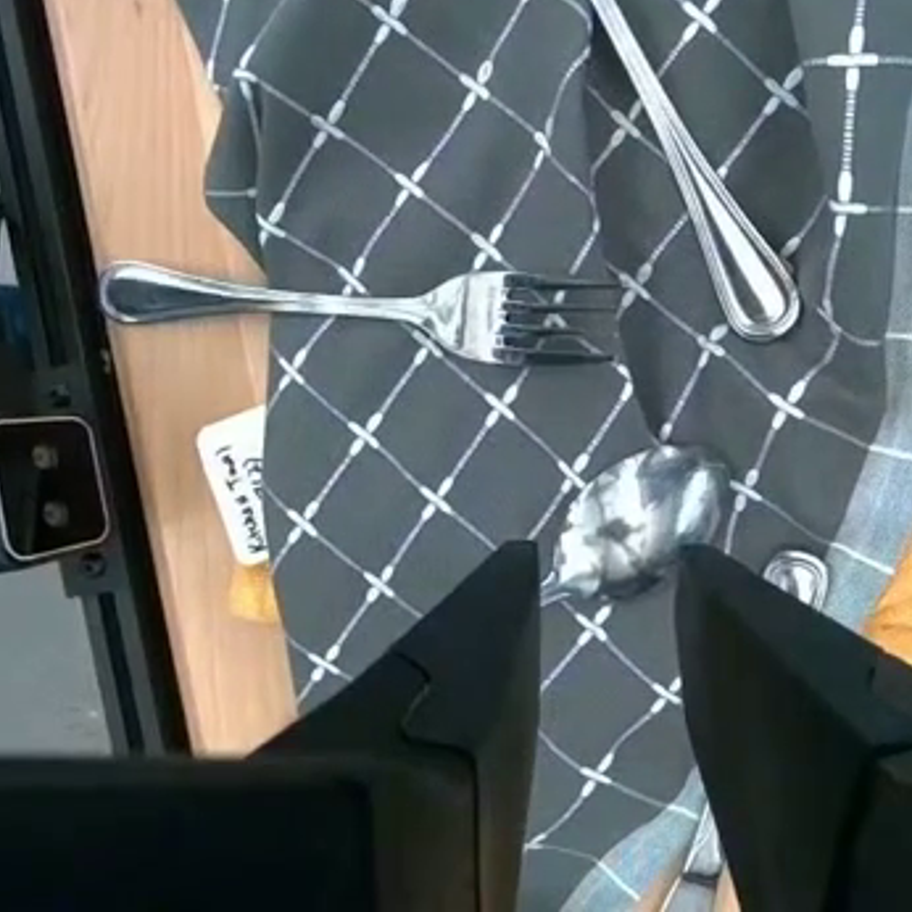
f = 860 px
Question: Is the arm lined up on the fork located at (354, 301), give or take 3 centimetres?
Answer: no

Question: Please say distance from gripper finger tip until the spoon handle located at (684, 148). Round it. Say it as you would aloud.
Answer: seventeen centimetres

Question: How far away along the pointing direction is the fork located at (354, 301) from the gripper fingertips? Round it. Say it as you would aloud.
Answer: sixteen centimetres

